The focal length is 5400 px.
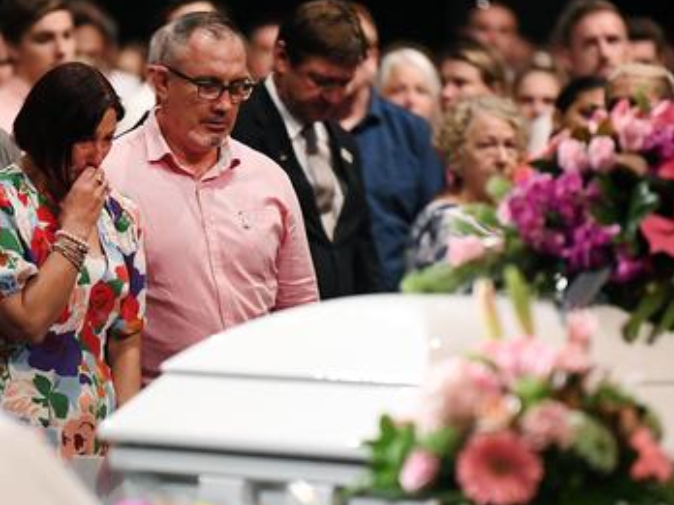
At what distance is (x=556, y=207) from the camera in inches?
330

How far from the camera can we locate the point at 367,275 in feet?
44.1

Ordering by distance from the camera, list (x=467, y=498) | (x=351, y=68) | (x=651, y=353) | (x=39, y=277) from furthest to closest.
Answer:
(x=351, y=68), (x=39, y=277), (x=651, y=353), (x=467, y=498)

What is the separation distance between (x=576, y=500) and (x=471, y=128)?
7.73 m

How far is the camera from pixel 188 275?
11.2 metres

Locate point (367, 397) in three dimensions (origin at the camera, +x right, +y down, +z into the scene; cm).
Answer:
(4, 22, 800)

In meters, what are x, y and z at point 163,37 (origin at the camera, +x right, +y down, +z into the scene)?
(-0.37, -0.46, 11.52)

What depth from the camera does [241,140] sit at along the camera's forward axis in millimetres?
13061

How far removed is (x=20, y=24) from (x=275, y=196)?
13.1ft

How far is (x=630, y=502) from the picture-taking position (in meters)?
6.97

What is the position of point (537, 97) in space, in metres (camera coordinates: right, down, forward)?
(0.65, -0.51, 17.64)

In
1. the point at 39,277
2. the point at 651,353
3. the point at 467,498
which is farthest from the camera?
the point at 39,277

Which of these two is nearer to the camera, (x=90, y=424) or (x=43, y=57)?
(x=90, y=424)

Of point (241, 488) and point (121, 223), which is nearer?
point (241, 488)

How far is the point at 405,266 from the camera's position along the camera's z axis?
14762 millimetres

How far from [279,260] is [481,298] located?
14.0 feet

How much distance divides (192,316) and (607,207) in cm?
295

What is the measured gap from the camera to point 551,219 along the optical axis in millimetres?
8420

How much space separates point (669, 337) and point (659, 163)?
0.27 meters

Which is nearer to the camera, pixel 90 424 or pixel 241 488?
pixel 241 488

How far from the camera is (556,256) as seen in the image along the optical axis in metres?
8.45

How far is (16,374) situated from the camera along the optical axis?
10.5 m

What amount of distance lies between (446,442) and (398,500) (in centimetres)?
33
